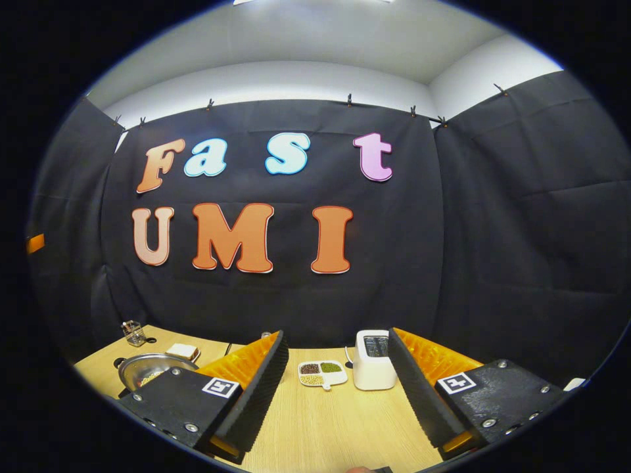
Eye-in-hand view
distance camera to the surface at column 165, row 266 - 30in
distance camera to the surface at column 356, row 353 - 21in
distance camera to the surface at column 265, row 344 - 5in
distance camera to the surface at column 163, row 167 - 32in
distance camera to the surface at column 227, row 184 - 32in
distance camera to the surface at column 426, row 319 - 31in
